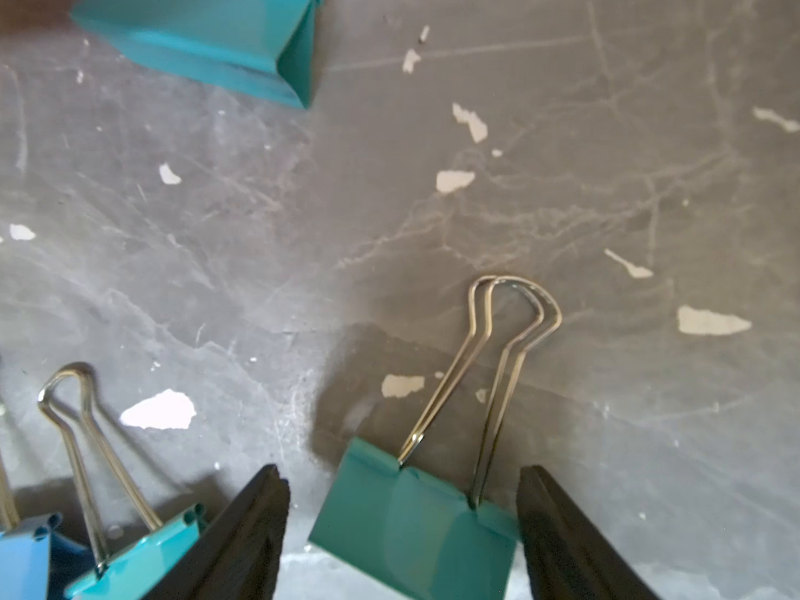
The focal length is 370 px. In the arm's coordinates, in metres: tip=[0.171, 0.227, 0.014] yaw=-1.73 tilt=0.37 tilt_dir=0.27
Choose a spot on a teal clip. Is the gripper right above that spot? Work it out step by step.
Teal clip: at (416, 529)
Spot straight below the gripper: (397, 483)
Error right in the picture ≈ 0.005 m
Error up in the picture ≈ -0.008 m
Picture right, in the arm's axes = (cos(yaw), sin(yaw)) = (cos(-1.73), sin(-1.73)) = (-0.159, -0.987)
Picture up, in the arm's axes = (-sin(yaw), cos(yaw)) = (0.987, -0.159)
Move = error right * picture right + error up * picture up = 0.005 * (-0.159, -0.987) + (-0.008) * (0.987, -0.159) = (-0.009, -0.004) m
Goal = tip + move = (0.171, 0.227) + (-0.009, -0.004) = (0.162, 0.223) m
Distance to move = sqrt((-0.009)^2 + (-0.004)^2) = 0.010 m
Lined up (within 0.02 m)? 0.010 < 0.02, so yes
